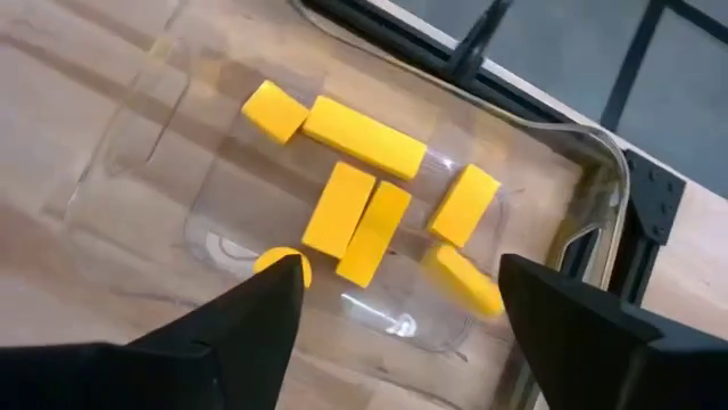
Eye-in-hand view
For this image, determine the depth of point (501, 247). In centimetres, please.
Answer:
30.0
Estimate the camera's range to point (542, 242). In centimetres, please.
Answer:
30.6
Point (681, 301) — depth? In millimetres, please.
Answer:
306
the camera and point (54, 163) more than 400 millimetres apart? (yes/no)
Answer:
No.
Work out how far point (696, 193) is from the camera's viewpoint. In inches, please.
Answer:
12.7
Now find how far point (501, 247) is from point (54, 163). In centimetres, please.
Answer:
33.6
